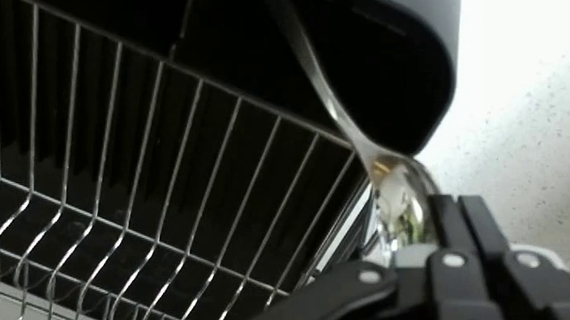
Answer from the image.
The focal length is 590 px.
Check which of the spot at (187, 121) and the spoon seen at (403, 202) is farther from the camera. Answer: the spot at (187, 121)
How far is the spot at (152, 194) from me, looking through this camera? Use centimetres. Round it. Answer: 44 centimetres
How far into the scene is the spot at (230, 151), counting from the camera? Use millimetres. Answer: 392 millimetres
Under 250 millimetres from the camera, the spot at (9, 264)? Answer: nope
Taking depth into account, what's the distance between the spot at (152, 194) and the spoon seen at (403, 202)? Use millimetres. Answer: 299 millimetres
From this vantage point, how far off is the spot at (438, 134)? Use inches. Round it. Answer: 18 inches
